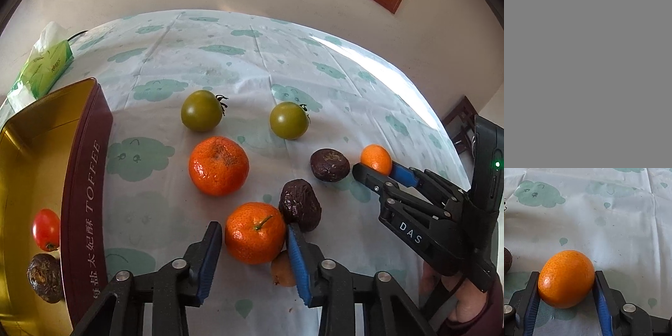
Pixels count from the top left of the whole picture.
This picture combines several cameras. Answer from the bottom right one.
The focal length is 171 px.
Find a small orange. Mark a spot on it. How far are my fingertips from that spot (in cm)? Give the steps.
Where the fingertips would meet: pixel (567, 280), depth ≈ 12.9 cm
Small orange: pixel (567, 279), depth ≈ 9.5 cm
Forward = object depth - fingertip depth = 9.5 - 12.9 = -3.4 cm
Right of the fingertips ≈ -0.1 cm
Down from the fingertips ≈ -1.0 cm
Distance = sqrt(forward^2 + right^2 + down^2) = sqrt((-3.4)^2 + (-0.1)^2 + (-1.0)^2) = 3.5 cm
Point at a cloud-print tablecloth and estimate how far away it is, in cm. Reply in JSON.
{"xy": [651, 200], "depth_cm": 18.7}
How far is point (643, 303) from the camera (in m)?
0.11
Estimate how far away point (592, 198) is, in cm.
18.9
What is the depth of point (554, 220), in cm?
16.9
